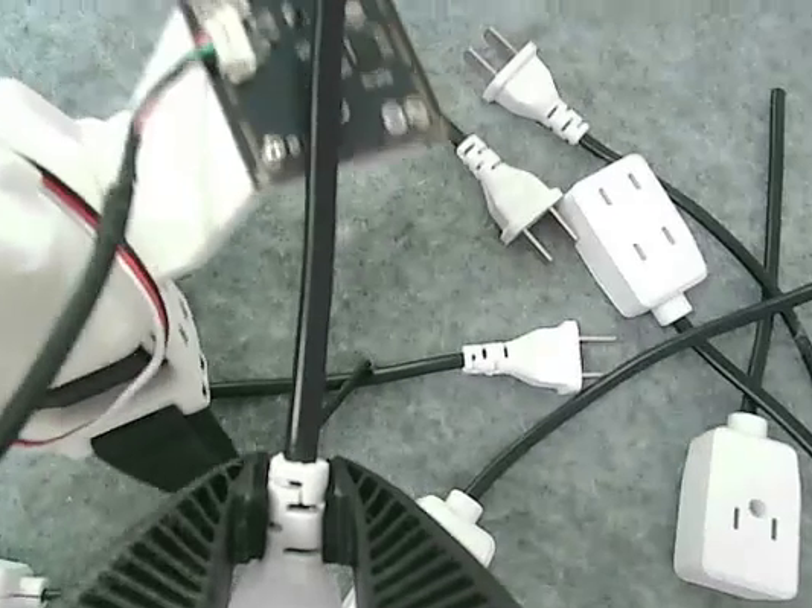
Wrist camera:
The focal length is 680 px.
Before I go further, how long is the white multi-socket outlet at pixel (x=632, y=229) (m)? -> 0.058 m
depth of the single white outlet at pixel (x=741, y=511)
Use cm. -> 21.3 cm
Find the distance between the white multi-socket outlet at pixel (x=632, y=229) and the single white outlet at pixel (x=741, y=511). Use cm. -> 9.6 cm
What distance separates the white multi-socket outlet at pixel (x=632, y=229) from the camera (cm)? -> 23.0 cm
